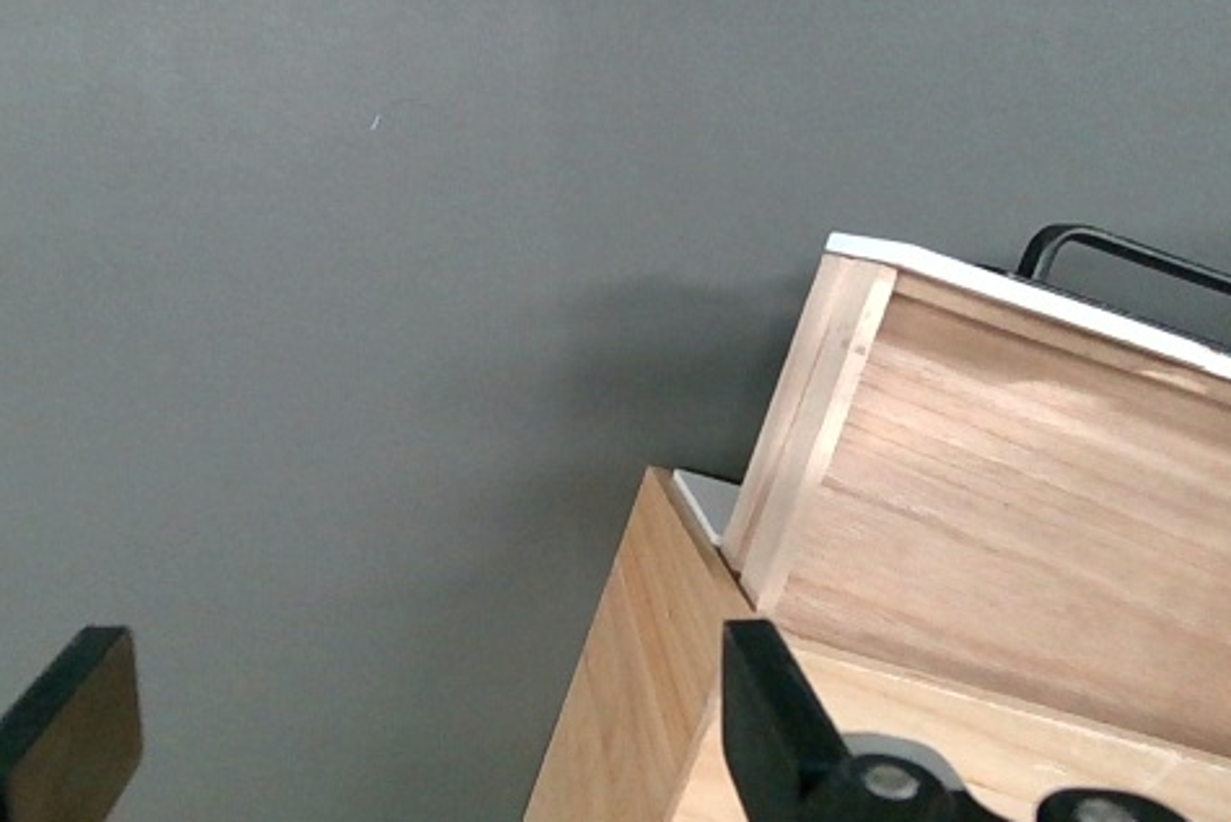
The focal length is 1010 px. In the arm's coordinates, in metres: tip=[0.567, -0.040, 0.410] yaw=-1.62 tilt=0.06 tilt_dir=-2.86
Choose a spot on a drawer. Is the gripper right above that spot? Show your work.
Drawer: pixel (1032, 506)
Going straight down, the gripper lands at: (466, 314)
Error right in the image ≈ 0.263 m
Error up in the image ≈ -0.077 m
Image right, in the arm's axes = (cos(yaw), sin(yaw)) = (cos(-1.62), sin(-1.62)) = (-0.049, -0.999)
Image up, in the arm's axes = (-sin(yaw), cos(yaw)) = (0.999, -0.049)
Move = error right × image right + error up × image up = 0.263 × (-0.049, -0.999) + (-0.077) × (0.999, -0.049) = (-0.090, -0.259) m
Goal = tip + move = (0.567, -0.040) + (-0.090, -0.259) = (0.477, -0.299) m
Distance to move = √((-0.090)² + (-0.259)²) = 0.274 m
Lined up (within 0.02 m)? 0.274 ≥ 0.02, so no
